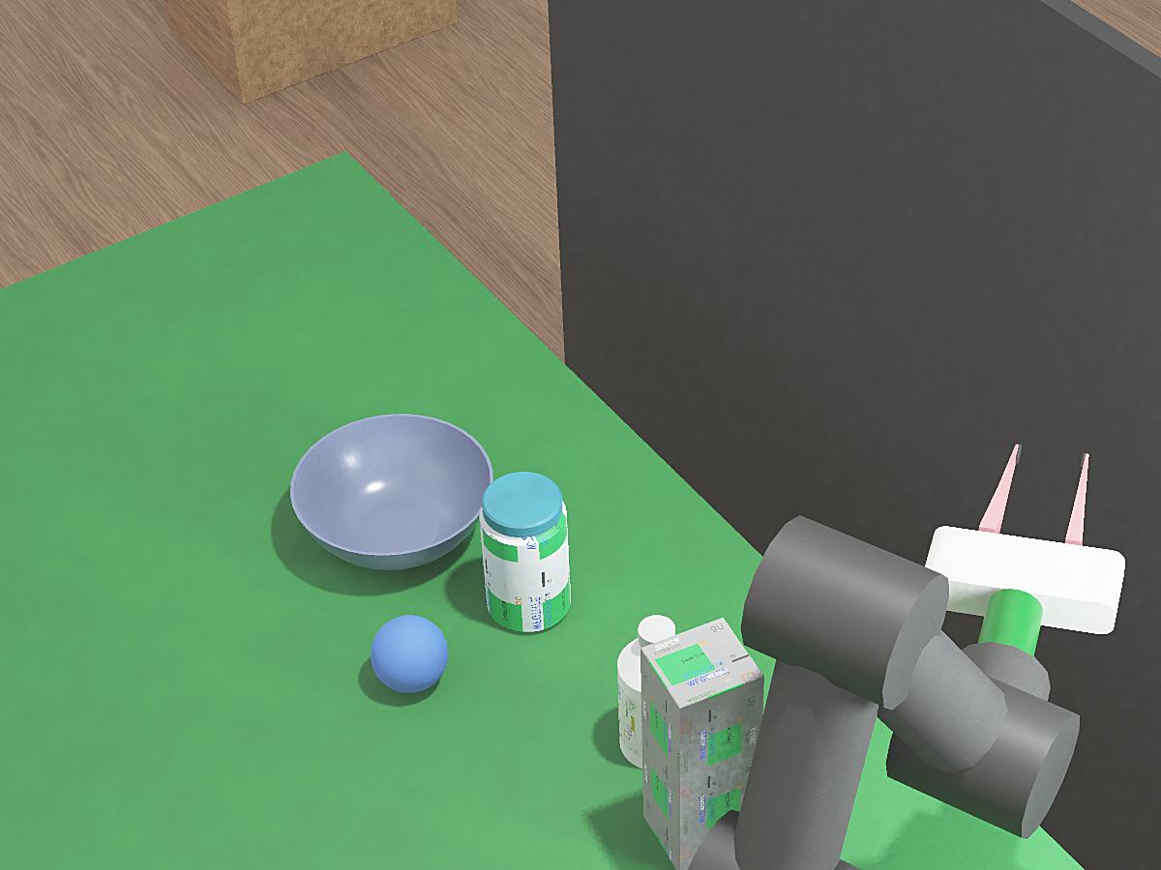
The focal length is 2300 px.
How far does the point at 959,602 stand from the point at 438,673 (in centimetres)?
45.1

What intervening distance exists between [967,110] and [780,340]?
0.510m

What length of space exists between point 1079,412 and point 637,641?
495 millimetres

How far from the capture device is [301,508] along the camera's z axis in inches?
82.44

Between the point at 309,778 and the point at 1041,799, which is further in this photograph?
the point at 309,778

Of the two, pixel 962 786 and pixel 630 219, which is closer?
pixel 962 786

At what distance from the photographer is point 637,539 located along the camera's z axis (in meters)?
2.121

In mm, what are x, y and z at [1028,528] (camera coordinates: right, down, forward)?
(434, 90, 2231)

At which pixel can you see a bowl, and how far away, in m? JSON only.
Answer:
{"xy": [391, 490], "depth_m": 2.169}

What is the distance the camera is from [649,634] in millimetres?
1846

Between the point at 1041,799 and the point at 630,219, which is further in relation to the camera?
the point at 630,219

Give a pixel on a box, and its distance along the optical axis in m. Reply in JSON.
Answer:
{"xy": [697, 733], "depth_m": 1.732}

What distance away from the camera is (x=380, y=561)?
2.037 meters

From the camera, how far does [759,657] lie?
2.011 metres

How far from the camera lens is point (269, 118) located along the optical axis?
4.140 meters

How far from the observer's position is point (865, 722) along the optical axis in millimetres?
1594

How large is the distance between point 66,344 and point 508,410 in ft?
1.537

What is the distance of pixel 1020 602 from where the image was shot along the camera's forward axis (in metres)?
1.778

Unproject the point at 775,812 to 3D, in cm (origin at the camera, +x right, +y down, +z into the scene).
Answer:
(13.7, 26.6, 162.1)
